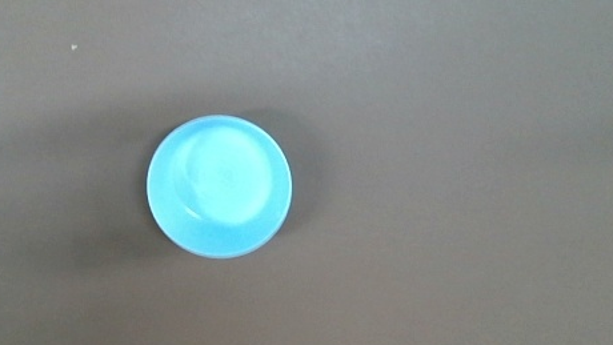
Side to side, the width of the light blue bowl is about 12.6 cm.
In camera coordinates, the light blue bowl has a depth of 47.1 cm.
